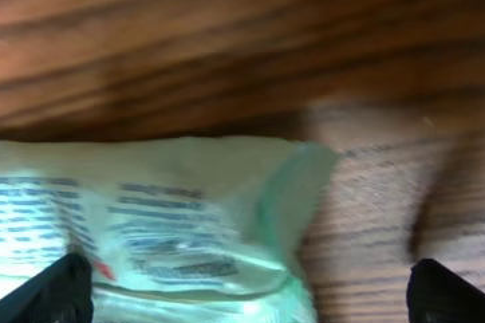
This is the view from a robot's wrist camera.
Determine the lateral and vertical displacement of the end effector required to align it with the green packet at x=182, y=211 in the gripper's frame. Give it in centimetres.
Left: 1.4 cm, up: 2.3 cm
